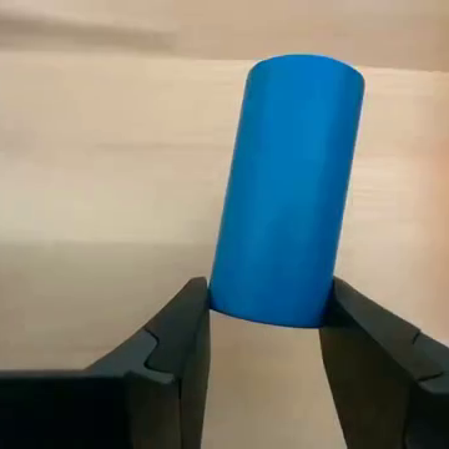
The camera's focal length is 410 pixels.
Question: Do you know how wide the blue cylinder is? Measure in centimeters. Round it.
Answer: 3 cm

